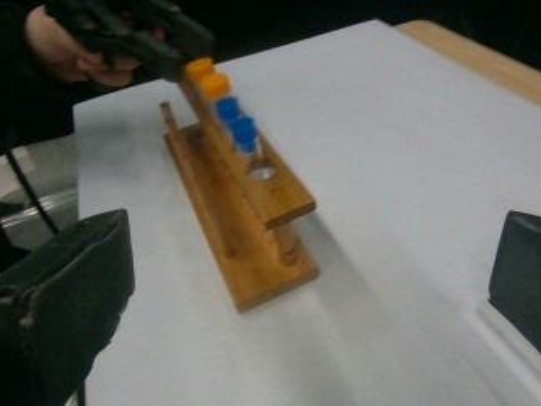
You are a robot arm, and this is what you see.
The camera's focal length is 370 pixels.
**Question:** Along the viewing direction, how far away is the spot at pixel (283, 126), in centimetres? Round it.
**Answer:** 43

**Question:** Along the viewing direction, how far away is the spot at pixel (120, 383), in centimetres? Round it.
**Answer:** 25

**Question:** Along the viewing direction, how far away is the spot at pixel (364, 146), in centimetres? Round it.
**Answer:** 39

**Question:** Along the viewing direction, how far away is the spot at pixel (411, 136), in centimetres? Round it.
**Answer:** 39

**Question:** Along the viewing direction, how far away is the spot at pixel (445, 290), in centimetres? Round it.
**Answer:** 27

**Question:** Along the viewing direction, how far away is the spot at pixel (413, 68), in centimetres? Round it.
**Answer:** 49

